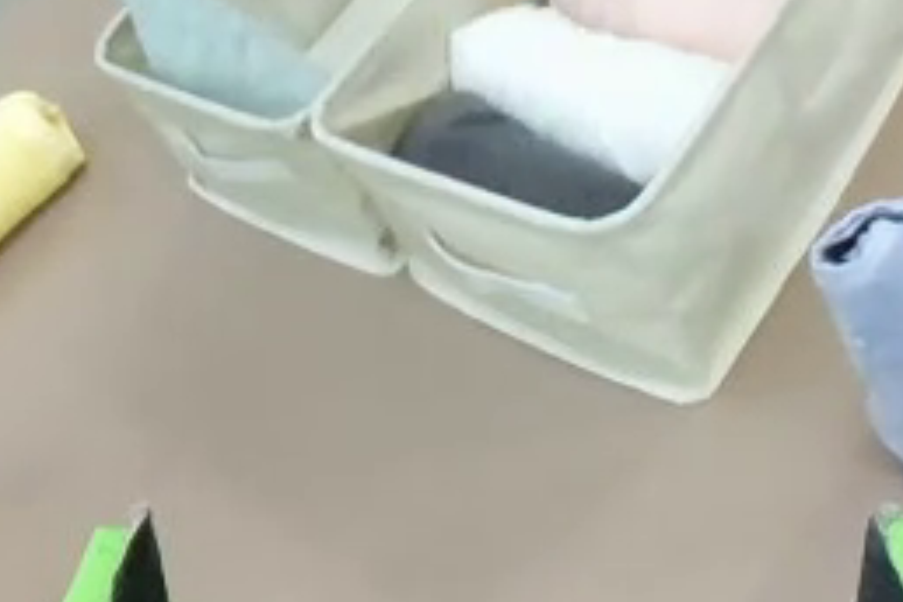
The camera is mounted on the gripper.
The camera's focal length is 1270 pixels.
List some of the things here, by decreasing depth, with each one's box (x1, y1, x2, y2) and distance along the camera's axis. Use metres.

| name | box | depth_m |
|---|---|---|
| dark gray rolled towel | [392, 91, 640, 220] | 0.704 |
| white rolled towel | [448, 7, 732, 186] | 0.661 |

